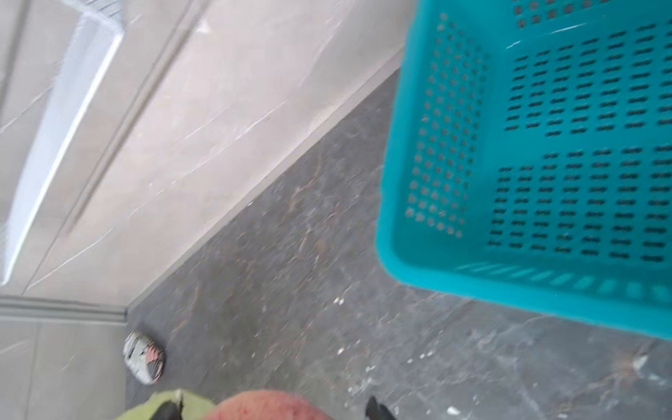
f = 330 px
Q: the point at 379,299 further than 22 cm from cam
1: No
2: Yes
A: 2
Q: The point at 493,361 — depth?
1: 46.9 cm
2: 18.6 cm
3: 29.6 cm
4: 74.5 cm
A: 3
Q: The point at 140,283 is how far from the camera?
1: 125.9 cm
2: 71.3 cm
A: 2
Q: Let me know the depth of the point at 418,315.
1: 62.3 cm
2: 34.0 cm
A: 2
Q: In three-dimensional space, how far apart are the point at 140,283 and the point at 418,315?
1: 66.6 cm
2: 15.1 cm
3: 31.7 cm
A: 1
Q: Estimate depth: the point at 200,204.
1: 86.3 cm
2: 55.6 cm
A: 2
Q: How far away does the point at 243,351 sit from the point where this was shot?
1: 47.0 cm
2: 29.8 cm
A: 1
